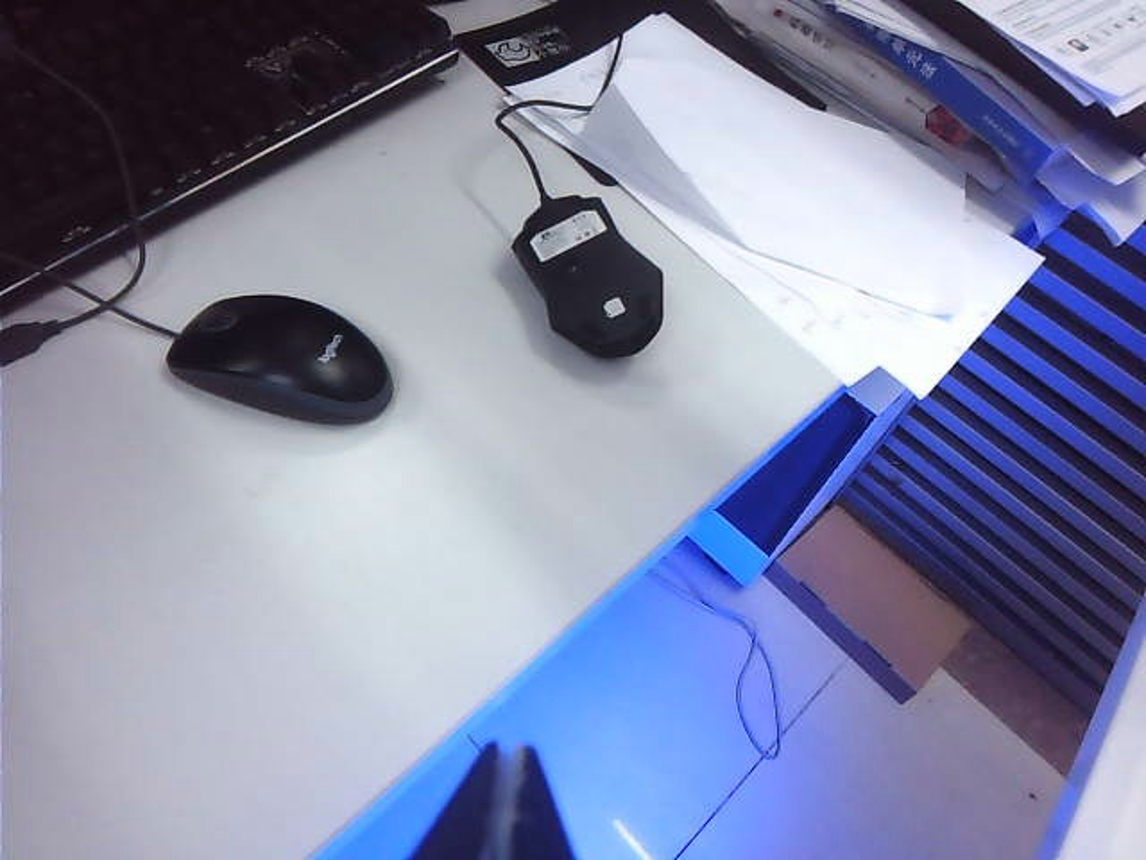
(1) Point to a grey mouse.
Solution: column 280, row 357
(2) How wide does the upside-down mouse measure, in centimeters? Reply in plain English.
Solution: Close to 6.2 cm.
